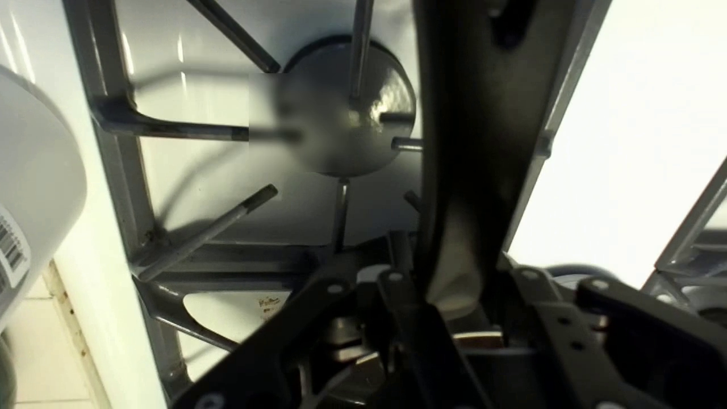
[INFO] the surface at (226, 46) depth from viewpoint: 22.0 centimetres
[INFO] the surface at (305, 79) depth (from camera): 22.4 centimetres
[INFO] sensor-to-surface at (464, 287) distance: 13.2 centimetres
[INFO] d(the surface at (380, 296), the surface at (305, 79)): 14.6 centimetres
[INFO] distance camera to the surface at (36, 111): 19.7 centimetres
